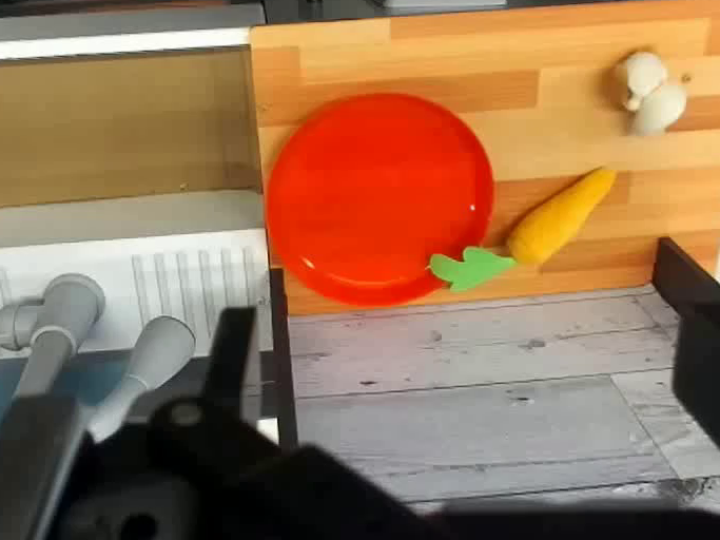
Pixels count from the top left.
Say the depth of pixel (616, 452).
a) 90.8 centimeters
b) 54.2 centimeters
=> b) 54.2 centimeters
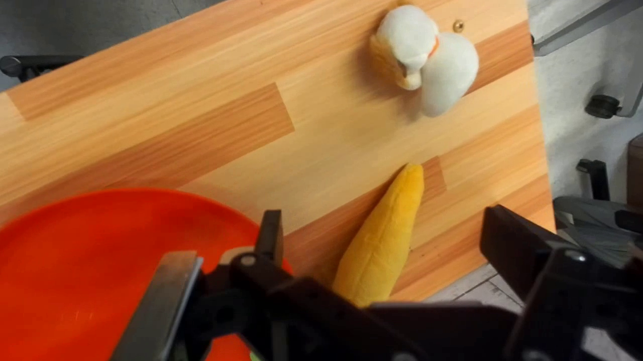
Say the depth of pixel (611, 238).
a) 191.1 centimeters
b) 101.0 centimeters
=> b) 101.0 centimeters
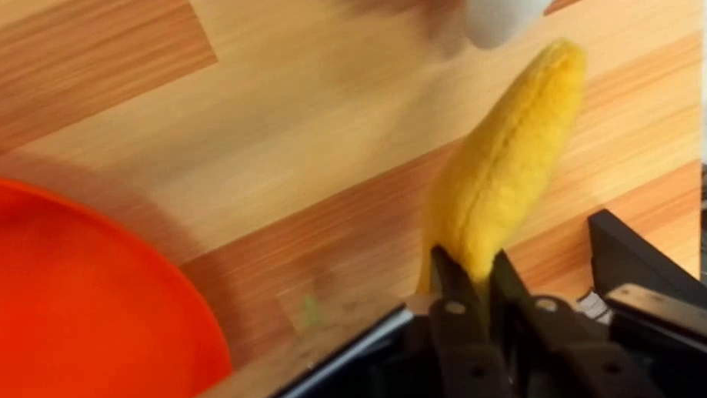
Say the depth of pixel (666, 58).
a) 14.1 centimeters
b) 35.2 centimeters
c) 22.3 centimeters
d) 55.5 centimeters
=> c) 22.3 centimeters
